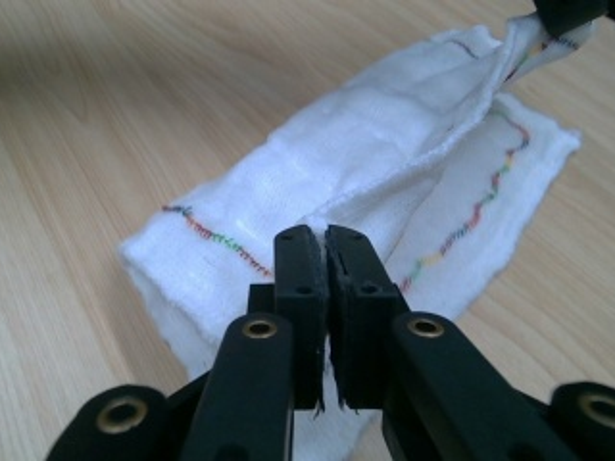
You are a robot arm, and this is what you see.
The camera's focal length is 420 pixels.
Is the point at (16, 212) in excess of 0.3 m from the lens? Format: JSON
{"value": false}

Report the depth value at the point at (147, 404). Report lengths in m. Format: JSON
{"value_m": 0.055}

What distance is the point at (275, 106) from the camera at, in m? Format: JSON
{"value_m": 0.262}

